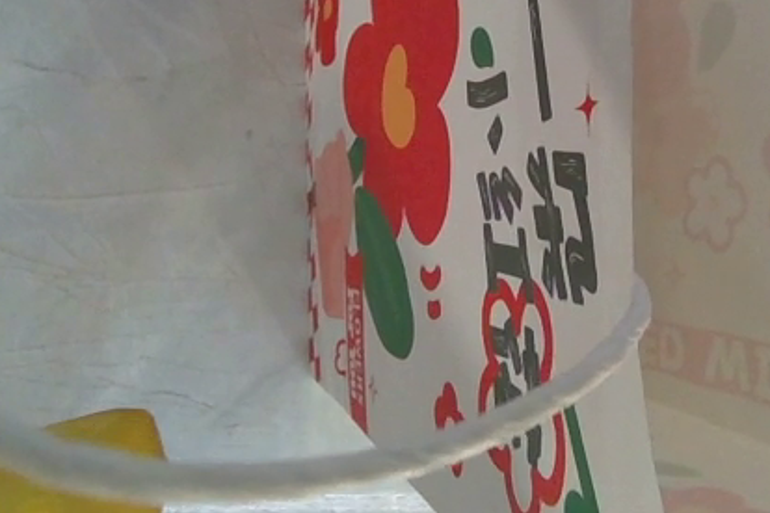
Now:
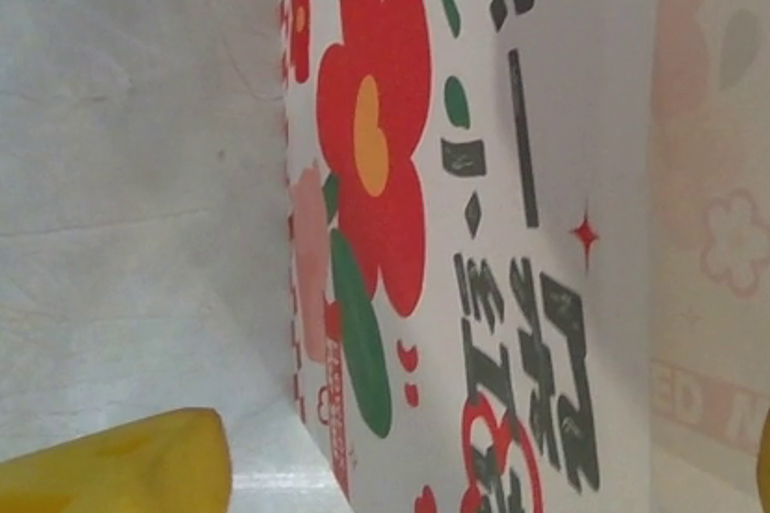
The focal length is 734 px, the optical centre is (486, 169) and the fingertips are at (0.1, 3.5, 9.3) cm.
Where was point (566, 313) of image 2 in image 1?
[572, 172]
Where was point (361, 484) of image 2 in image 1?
[381, 409]
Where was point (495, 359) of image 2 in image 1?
[513, 243]
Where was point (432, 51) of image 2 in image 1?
[460, 11]
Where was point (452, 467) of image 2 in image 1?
[472, 355]
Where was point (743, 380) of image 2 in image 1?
[719, 325]
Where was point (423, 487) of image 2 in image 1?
[443, 386]
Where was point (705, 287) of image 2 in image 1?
[687, 246]
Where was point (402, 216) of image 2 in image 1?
[428, 157]
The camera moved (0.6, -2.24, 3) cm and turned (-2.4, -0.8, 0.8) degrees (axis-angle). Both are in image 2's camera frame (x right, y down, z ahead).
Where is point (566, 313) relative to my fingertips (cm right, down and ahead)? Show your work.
Same point in image 1: (572, 172)
Lens distortion: small
With the camera's turn undone = (572, 172) rotated by (2.4, 0.8, -0.8) degrees = (582, 140)
Shift in y = 140 - 313 = -173 px
Pixels from centre = 140 - 169 = -29 px
Depth = (focal length * move down - pixels from centre * move ahead) / shift = (734 * (-2.24) - (-29) * 3) / (-173) = (-1644.16 - (-87)) / (-173) = -1557.16 / (-173) = 9.0 cm
Right of the camera = (x - centre x) * depth / focal length = (566 - 486) * 9.0 / 734 = 1.0 cm
Down from the camera = (y - centre y) * depth / focal length = (313 - 169) * 9.0 / 734 = 1.8 cm
From the fingertips = (right, down, depth) - fingertips = (1.0, 1.8, 9.0) - (0.1, 3.5, 9.3) = (0.9, -1.7, -0.3) cm
Would the fingertips close on that exact spot? maybe
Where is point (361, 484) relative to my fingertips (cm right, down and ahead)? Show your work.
Same point in image 1: (381, 409)
Lens distortion: small
With the camera's turn undone = (381, 409) rotated by (2.4, 0.8, -0.8) degrees = (396, 376)
Shift in y = 376 - 484 = -108 px
Pixels from centre = 376 - 169 = 207 px
Depth = (focal length * move down - pixels from centre * move ahead) / shift = (734 * (-2.24) - 207 * 3) / (-108) = (-1644.16 - 621) / (-108) = -2265.16 / (-108) = 21.0 cm
Right of the camera = (x - centre x) * depth / focal length = (361 - 486) * 21.0 / 734 = -3.6 cm
Down from the camera = (y - centre y) * depth / focal length = (484 - 169) * 21.0 / 734 = 9.0 cm
From the fingertips = (right, down, depth) - fingertips = (-3.6, 9.0, 21.0) - (0.1, 3.5, 9.3) = (-3.7, 5.5, 11.7) cm
Would the fingertips close on that exact spot? no
